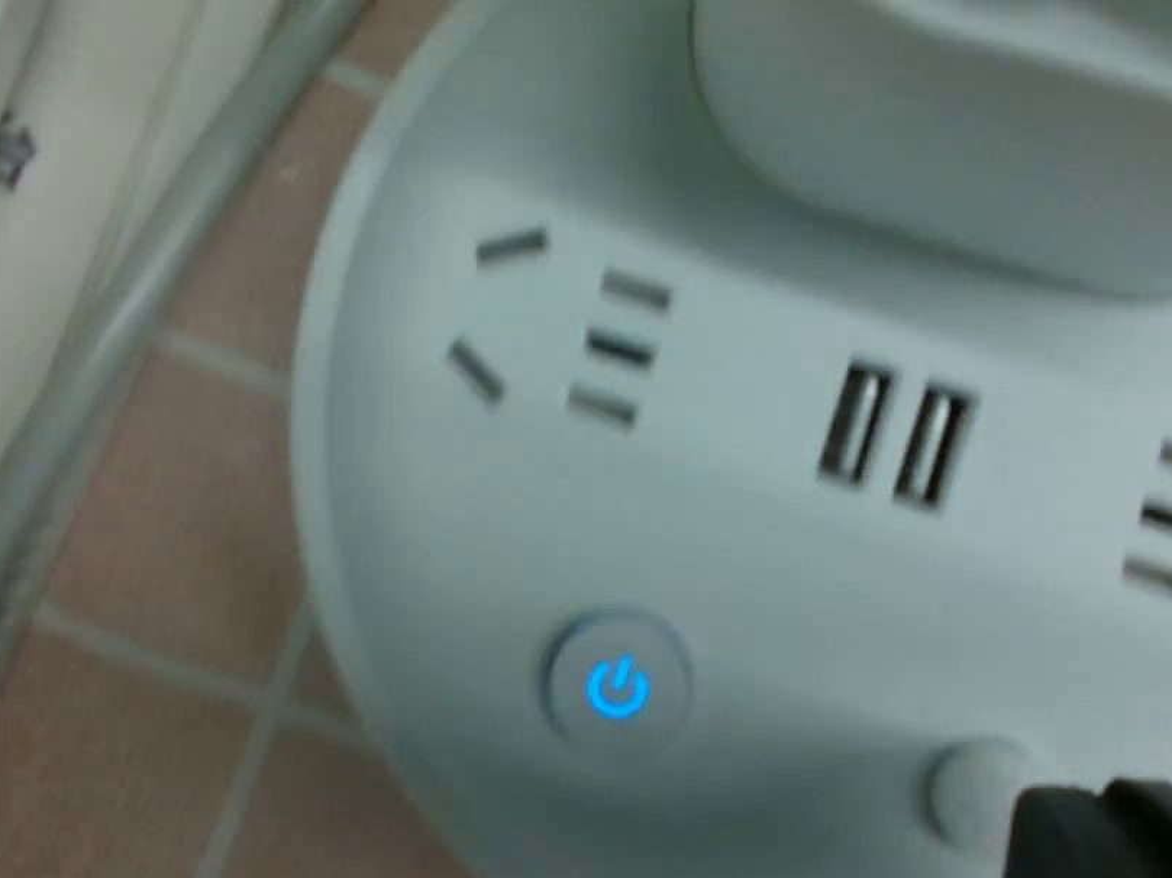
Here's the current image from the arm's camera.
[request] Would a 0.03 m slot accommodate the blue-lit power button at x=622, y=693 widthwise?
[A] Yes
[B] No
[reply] A
